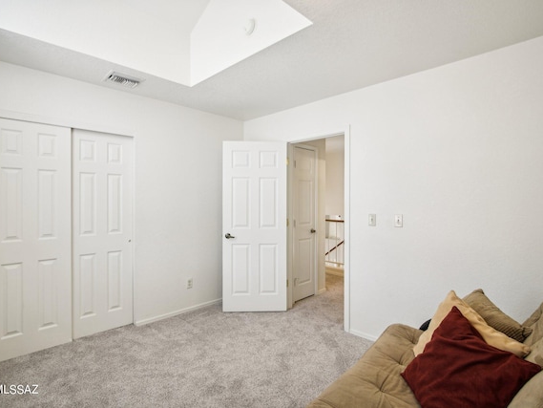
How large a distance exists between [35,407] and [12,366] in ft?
2.25

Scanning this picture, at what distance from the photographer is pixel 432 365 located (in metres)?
1.33

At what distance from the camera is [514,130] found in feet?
6.96

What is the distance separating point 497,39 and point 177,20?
257 cm

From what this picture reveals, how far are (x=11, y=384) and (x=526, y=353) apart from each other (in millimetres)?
3109

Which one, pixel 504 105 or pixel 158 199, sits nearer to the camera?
pixel 504 105

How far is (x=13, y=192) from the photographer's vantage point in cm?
238

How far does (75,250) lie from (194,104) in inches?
79.3

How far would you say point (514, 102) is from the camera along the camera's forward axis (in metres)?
2.12

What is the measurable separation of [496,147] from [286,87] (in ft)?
5.93

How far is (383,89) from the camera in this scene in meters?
2.77

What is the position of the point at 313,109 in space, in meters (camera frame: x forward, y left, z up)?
(3.34, -0.47, 1.08)

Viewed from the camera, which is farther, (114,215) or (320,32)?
(114,215)

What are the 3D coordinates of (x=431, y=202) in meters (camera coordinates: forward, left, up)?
(2.50, -1.34, 0.02)

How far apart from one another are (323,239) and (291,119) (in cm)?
186

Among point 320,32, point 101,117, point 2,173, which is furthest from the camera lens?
point 101,117

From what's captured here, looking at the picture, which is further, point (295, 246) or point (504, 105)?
point (295, 246)

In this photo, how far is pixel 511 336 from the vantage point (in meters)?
1.48

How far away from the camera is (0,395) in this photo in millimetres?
1938

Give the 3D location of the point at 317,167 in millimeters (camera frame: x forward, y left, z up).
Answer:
(4299, -660, 532)

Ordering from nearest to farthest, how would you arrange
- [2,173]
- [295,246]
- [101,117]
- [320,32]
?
[320,32]
[2,173]
[101,117]
[295,246]

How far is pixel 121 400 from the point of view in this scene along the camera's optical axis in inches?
75.3

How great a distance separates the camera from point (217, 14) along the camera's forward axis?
101 inches
